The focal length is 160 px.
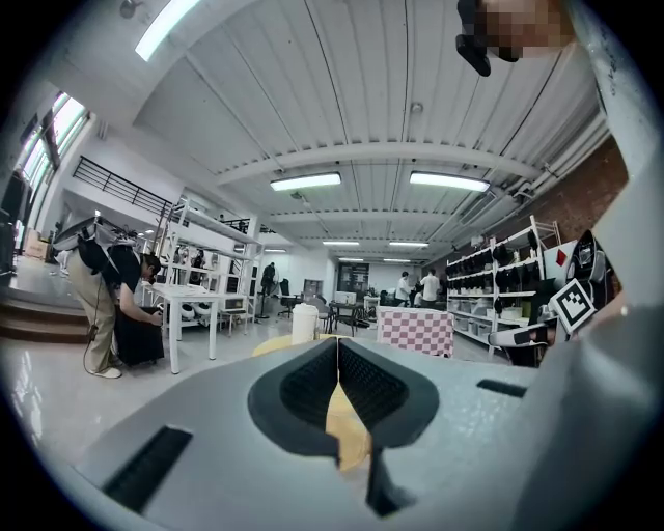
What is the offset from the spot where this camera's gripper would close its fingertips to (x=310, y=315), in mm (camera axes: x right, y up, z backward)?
(-89, -125, -398)

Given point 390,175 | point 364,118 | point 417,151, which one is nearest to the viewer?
point 364,118

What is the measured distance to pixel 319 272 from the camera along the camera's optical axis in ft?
16.907

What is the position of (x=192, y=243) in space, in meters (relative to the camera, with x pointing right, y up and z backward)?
(-2.376, 0.328, -2.073)

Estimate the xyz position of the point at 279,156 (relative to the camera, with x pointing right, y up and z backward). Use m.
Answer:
(-0.863, 1.670, -2.094)

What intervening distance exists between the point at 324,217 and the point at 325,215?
0.195 feet

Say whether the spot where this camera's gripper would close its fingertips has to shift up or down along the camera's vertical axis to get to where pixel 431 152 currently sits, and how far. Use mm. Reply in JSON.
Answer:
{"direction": "up", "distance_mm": 1446}

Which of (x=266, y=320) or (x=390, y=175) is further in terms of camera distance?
(x=266, y=320)

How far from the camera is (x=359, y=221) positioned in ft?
13.679

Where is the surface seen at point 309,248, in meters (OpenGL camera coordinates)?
(-0.874, 0.502, -5.355)

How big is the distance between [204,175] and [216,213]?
6.030 metres

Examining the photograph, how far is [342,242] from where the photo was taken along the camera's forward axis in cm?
486.4

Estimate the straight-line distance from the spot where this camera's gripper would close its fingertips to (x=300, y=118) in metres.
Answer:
2.305

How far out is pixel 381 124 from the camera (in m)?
1.485

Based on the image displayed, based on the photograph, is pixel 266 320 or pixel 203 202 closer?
pixel 266 320

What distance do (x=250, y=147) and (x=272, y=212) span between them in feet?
7.471

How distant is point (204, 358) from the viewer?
131.1 centimetres

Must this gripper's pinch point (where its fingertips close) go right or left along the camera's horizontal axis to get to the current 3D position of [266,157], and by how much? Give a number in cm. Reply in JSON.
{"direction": "left", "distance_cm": 112.3}

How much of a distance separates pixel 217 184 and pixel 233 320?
8.828 feet

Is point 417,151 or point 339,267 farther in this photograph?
point 339,267

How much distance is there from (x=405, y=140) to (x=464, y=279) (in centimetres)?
316.2

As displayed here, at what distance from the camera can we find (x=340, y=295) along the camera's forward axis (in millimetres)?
3428

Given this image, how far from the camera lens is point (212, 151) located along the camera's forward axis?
6.142 ft

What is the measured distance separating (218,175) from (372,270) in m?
4.881

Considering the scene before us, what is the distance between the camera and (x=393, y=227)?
14.151ft

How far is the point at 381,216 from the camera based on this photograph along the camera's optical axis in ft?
11.804

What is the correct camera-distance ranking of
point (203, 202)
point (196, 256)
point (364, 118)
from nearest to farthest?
point (364, 118), point (196, 256), point (203, 202)
